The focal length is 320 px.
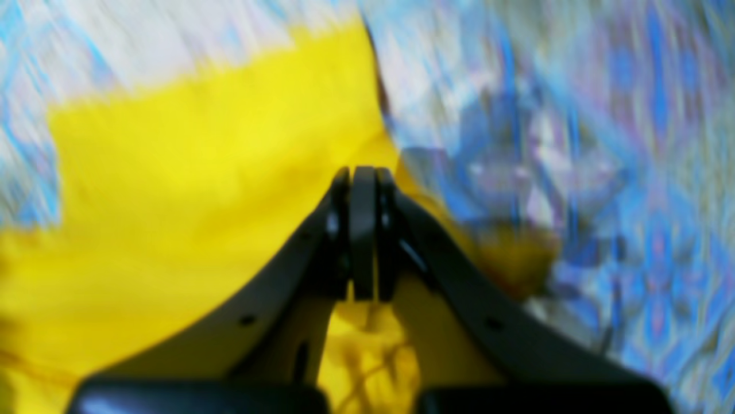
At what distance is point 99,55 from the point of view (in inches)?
7.78

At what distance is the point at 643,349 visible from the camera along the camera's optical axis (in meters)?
0.183

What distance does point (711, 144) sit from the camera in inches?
7.05

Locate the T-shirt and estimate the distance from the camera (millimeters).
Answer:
[200, 172], 194 millimeters

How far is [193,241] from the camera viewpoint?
0.640ft

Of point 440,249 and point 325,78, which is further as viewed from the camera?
point 325,78

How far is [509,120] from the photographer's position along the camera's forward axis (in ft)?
0.606

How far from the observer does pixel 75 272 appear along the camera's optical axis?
199 millimetres

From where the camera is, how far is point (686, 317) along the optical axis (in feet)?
0.596

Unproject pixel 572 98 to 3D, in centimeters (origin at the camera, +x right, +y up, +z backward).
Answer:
(11.9, 6.4, -18.3)

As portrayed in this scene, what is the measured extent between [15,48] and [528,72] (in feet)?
1.077

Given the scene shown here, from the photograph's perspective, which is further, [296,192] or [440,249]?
[296,192]

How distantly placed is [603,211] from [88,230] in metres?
0.316

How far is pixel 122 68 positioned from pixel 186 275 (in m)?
0.137

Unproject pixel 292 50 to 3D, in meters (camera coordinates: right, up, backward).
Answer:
(-0.046, 0.095, -0.191)

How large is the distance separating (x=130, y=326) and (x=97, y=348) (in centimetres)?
2.7

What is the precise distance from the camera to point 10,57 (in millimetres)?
202
